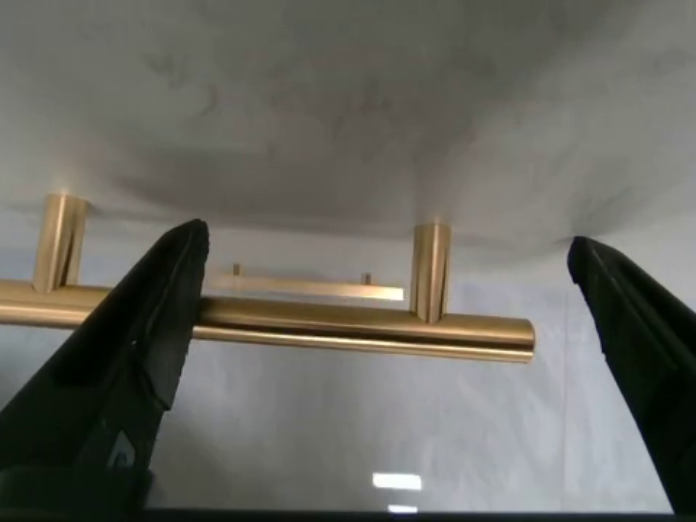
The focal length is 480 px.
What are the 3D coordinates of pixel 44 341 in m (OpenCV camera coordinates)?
(-0.341, 0.091, 0.541)

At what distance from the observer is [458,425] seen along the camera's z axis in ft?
1.78

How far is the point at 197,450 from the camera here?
536 millimetres

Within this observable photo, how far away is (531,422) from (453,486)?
0.12 metres

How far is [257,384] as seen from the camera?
0.54 meters

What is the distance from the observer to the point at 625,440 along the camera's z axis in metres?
0.55

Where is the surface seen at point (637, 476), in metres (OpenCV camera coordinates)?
(0.336, 0.250, 0.540)

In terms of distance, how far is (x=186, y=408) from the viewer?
0.54 metres

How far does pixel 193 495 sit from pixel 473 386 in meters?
0.34

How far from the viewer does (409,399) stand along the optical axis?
0.54 m

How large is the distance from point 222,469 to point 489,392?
31.5 cm

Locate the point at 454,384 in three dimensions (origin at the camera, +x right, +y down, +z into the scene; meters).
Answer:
(0.123, 0.143, 0.545)

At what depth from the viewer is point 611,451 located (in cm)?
54.4

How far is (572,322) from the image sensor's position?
0.55 metres

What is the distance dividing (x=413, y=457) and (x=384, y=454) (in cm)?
3.3

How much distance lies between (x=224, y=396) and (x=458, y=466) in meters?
0.28

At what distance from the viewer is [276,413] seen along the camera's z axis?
54.0 cm

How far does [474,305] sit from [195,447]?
351 mm
